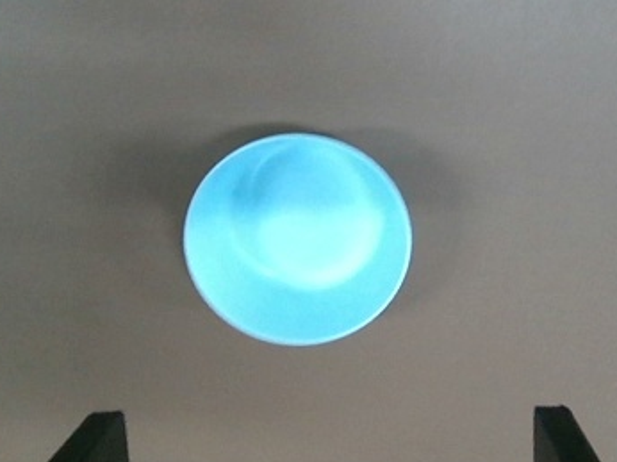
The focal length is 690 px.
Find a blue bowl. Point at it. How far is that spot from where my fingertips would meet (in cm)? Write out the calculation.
Where the fingertips would meet: at (331, 421), depth ≈ 16.4 cm
Blue bowl: at (295, 229), depth ≈ 40.3 cm
Forward = object depth − fingertip depth = 40.3 − 16.4 = 23.9 cm
Right of the fingertips ≈ -3.7 cm
Down from the fingertips ≈ -2.5 cm
Distance = √(forward² + right² + down²) = √(23.9² + (-3.7)² + (-2.5)²) = 24.3 cm
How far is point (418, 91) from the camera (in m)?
0.385
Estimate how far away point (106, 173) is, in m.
0.397
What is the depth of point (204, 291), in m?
0.384
